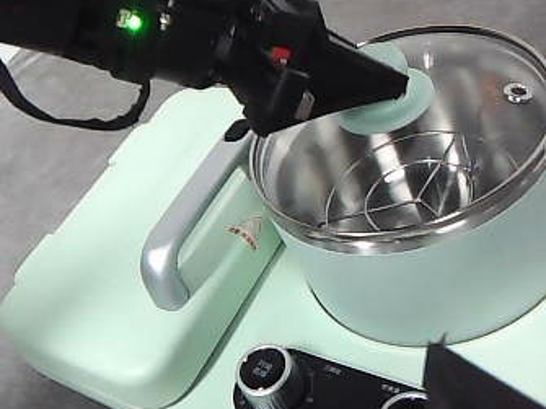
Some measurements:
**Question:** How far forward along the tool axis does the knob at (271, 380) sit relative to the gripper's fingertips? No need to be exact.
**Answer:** 23 centimeters forward.

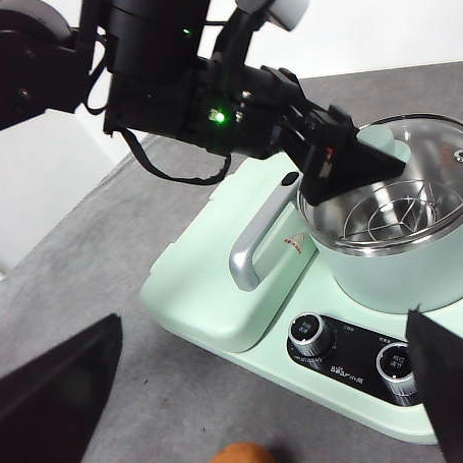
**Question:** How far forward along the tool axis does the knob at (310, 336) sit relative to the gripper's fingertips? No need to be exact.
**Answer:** 22 centimeters forward.

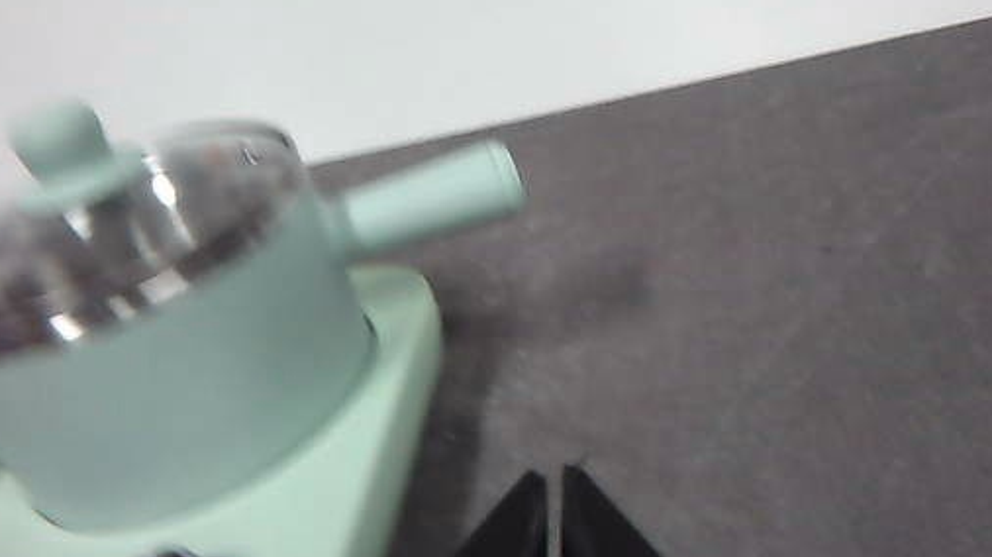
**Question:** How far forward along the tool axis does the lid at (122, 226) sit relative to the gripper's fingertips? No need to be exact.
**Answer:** 20 centimeters forward.

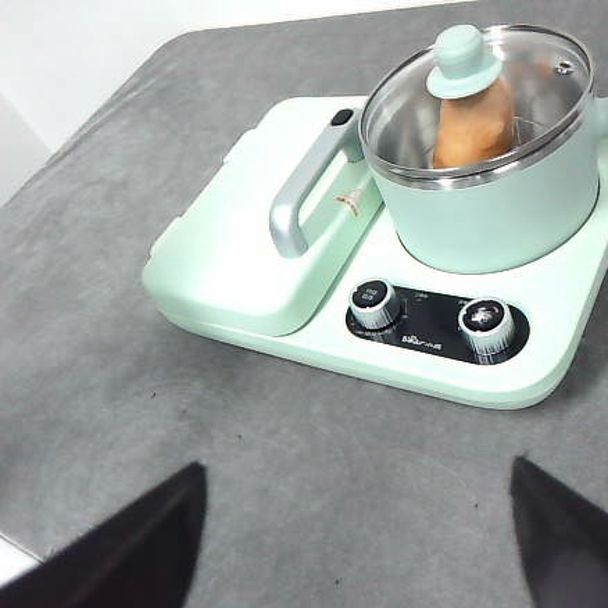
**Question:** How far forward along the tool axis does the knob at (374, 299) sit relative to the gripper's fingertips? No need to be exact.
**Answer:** 31 centimeters forward.

